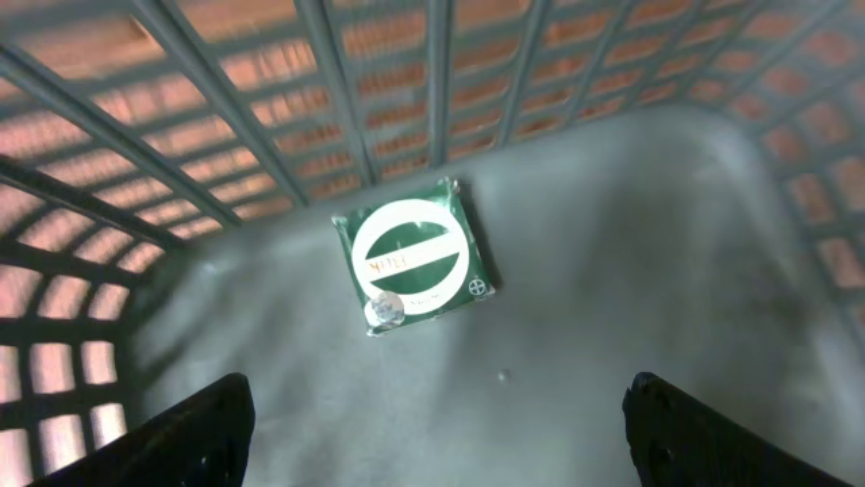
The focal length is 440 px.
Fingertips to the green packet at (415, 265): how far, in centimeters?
roughly 11.8 centimeters

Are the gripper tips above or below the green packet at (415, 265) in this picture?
below

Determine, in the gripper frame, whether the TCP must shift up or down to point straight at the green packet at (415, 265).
down

